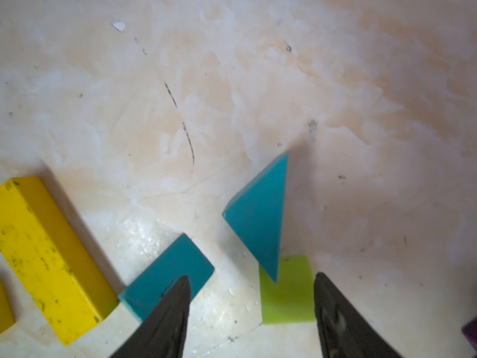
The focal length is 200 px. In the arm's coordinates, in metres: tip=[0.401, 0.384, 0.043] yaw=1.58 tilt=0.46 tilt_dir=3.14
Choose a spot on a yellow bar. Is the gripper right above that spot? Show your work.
Yellow bar: at (42, 254)
Going straight down, the gripper lands at: (249, 264)
Gap right in the image ≈ -0.115 m
Gap up in the image ≈ 0.010 m
Image right, in the arm's axes = (cos(yaw), sin(yaw)) = (cos(1.58), sin(1.58)) = (-0.009, 1.000)
Image up, in the arm's axes = (-sin(yaw), cos(yaw)) = (-1.000, -0.009)
Move = gap right × image right + gap up × image up = -0.115 × (-0.009, 1.000) + 0.010 × (-1.000, -0.009) = (-0.009, -0.115) m
Goal = tip + move = (0.401, 0.384) + (-0.009, -0.115) = (0.392, 0.269) m
Distance to move = √((-0.009)² + (-0.115)²) = 0.115 m
Lined up (within 0.02 m)? 0.115 ≥ 0.02, so no
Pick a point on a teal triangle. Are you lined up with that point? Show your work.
Teal triangle: at (258, 217)
Going straight down, the gripper lands at: (249, 264)
Gap right in the image ≈ 0.004 m
Gap up in the image ≈ 0.033 m
Image right, in the arm's axes = (cos(yaw), sin(yaw)) = (cos(1.58), sin(1.58)) = (-0.009, 1.000)
Image up, in the arm's axes = (-sin(yaw), cos(yaw)) = (-1.000, -0.009)
Move = gap right × image right + gap up × image up = 0.004 × (-0.009, 1.000) + 0.033 × (-1.000, -0.009) = (-0.033, 0.004) m
Goal = tip + move = (0.401, 0.384) + (-0.033, 0.004) = (0.368, 0.388) m
Distance to move = √((-0.033)² + 0.004²) = 0.033 m
Lined up (within 0.02 m)? 0.033 ≥ 0.02, so no
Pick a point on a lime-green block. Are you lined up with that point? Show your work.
Lime-green block: at (289, 291)
Going straight down, the gripper lands at: (249, 264)
Gap right in the image ≈ 0.021 m
Gap up in the image ≈ -0.006 m
Image right, in the arm's axes = (cos(yaw), sin(yaw)) = (cos(1.58), sin(1.58)) = (-0.009, 1.000)
Image up, in the arm's axes = (-sin(yaw), cos(yaw)) = (-1.000, -0.009)
Move = gap right × image right + gap up × image up = 0.021 × (-0.009, 1.000) + (-0.006) × (-1.000, -0.009) = (0.006, 0.021) m
Goal = tip + move = (0.401, 0.384) + (0.006, 0.021) = (0.407, 0.405) m
Distance to move = √(0.006² + 0.021²) = 0.022 m
Lined up (within 0.02 m)? 0.022 ≥ 0.02, so no
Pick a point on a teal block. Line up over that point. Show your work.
Teal block: at (169, 276)
Going straight down, the gripper lands at: (249, 264)
Gap right in the image ≈ -0.044 m
Gap up in the image ≈ -0.001 m
Image right, in the arm's axes = (cos(yaw), sin(yaw)) = (cos(1.58), sin(1.58)) = (-0.009, 1.000)
Image up, in the arm's axes = (-sin(yaw), cos(yaw)) = (-1.000, -0.009)
Move = gap right × image right + gap up × image up = -0.044 × (-0.009, 1.000) + (-0.001) × (-1.000, -0.009) = (0.001, -0.044) m
Goal = tip + move = (0.401, 0.384) + (0.001, -0.044) = (0.402, 0.340) m
Distance to move = √(0.001² + (-0.044)²) = 0.044 m
Lined up to begin with (within 0.02 m)? 0.044 ≥ 0.02, so no
